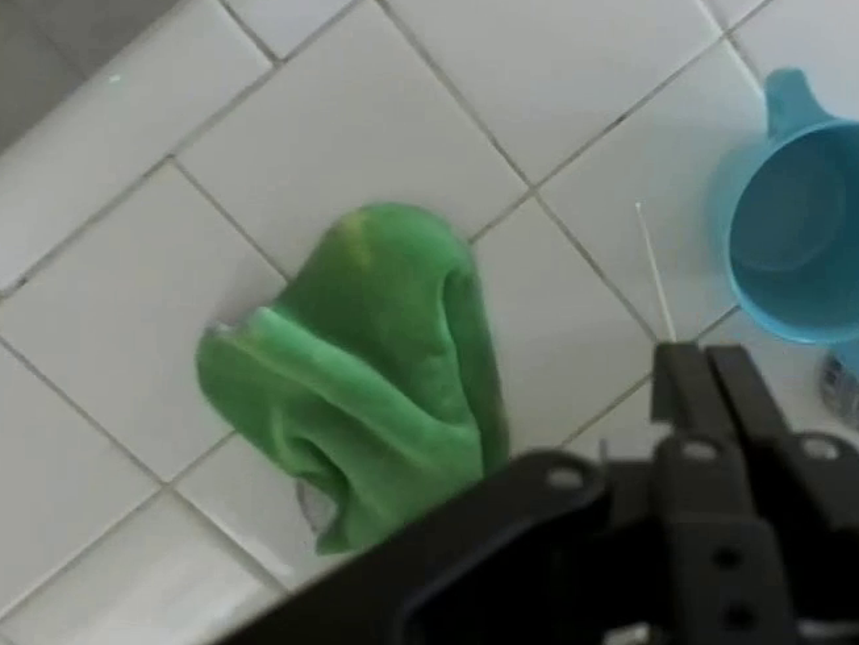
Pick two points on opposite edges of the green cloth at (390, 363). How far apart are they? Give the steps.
Real size ≈ 12.4 cm
Endpoints: (267, 455), (480, 298)
Apparent size = √((480 - 267)² + (455 - 298)²) = 265 px
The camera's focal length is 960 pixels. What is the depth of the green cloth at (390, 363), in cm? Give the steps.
Depth = focal length · real size / apparent size = 960 · 12.4 / 265 = 44.9 cm
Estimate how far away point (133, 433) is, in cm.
44.7
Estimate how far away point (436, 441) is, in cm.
43.5
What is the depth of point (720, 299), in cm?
47.5
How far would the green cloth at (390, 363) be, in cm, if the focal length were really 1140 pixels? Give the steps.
Depth = focal length · real size / apparent size = 1140 · 12.4 / 265 = 53.3 cm
